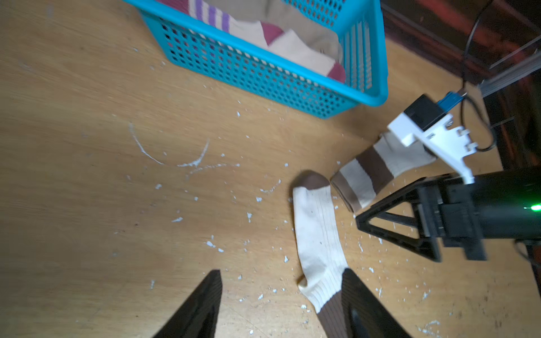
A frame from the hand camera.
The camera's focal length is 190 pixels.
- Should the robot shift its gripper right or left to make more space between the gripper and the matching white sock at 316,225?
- left
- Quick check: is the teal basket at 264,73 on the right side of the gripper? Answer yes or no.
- no
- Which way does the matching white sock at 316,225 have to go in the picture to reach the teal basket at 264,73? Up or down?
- up
